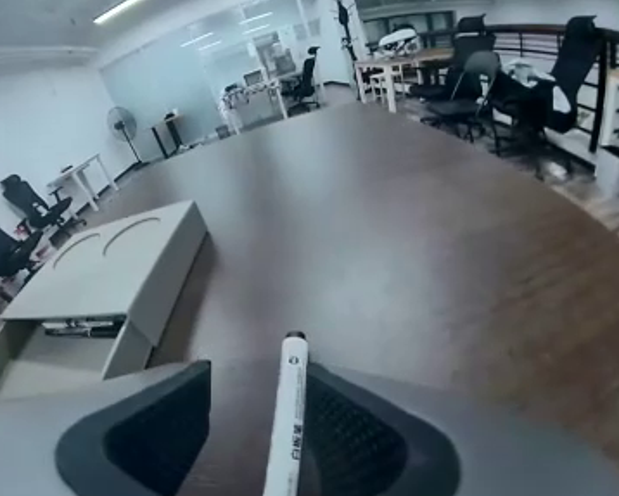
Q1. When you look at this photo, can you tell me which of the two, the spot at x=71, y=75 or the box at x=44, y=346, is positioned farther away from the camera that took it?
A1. the spot at x=71, y=75

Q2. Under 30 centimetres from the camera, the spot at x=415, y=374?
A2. yes

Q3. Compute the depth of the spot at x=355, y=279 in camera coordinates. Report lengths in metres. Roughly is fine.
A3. 0.22 metres

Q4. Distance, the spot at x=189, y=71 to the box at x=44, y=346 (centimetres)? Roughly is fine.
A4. 531 centimetres

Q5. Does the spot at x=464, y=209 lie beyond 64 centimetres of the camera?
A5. no

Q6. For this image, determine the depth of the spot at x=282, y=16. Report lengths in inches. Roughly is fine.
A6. 142 inches

